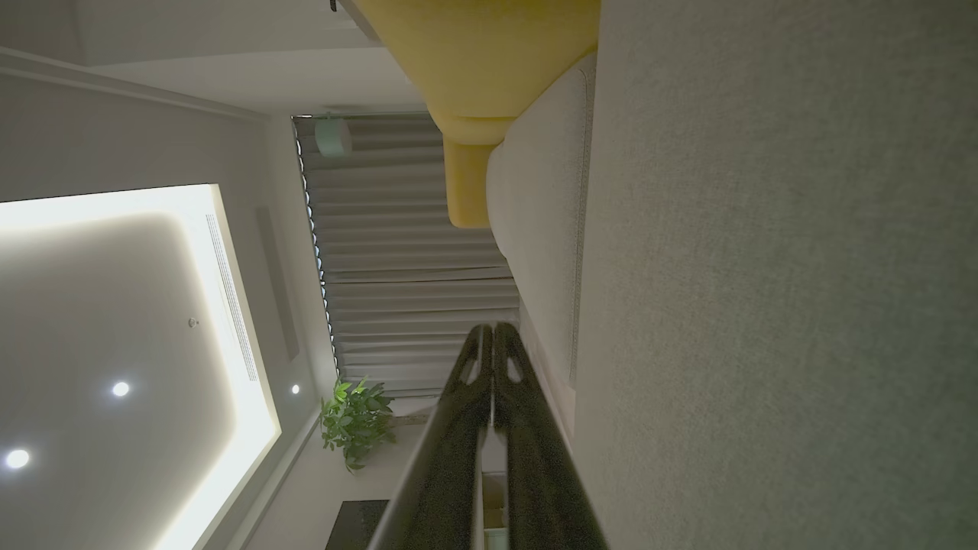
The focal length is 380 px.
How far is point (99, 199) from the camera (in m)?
1.847
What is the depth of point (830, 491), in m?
0.120
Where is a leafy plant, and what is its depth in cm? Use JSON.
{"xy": [354, 417], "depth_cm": 333.3}
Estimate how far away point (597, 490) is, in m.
0.337
